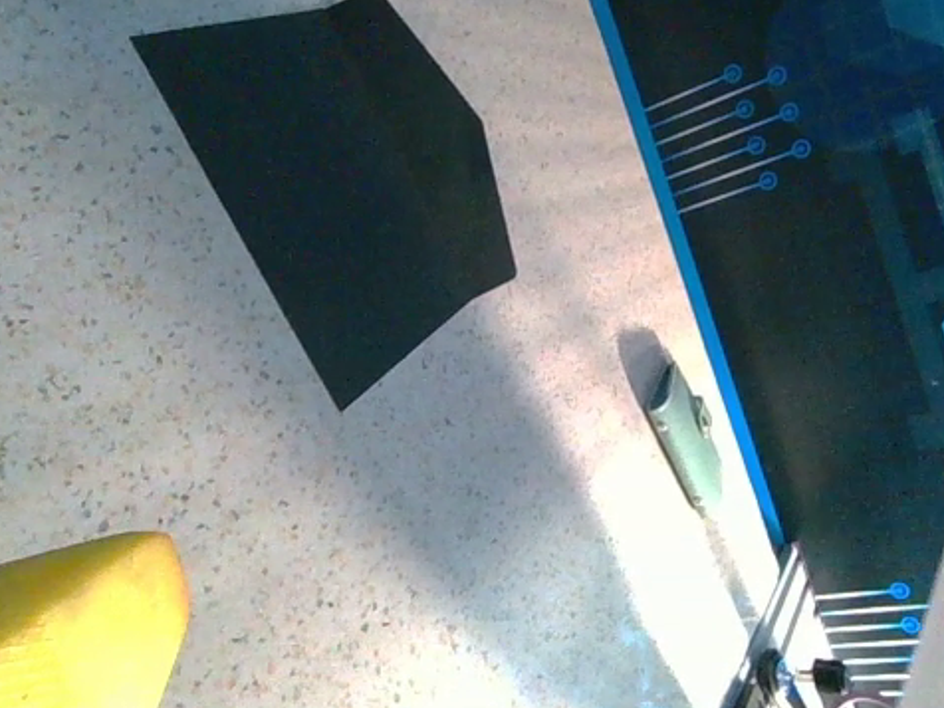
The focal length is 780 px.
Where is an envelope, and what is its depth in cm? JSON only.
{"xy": [336, 179], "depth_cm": 38.0}
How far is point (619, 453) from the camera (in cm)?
54.6
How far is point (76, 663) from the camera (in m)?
0.076
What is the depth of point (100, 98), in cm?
28.6
